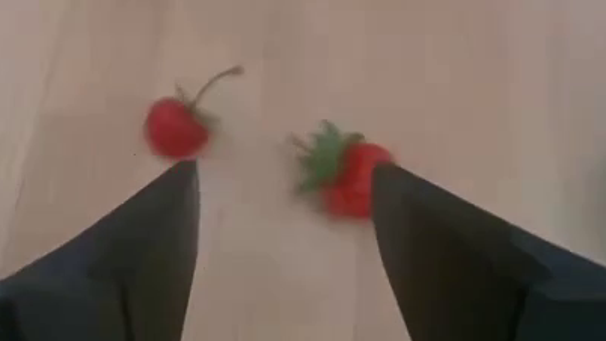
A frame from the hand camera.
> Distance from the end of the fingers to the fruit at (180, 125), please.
around 96 millimetres
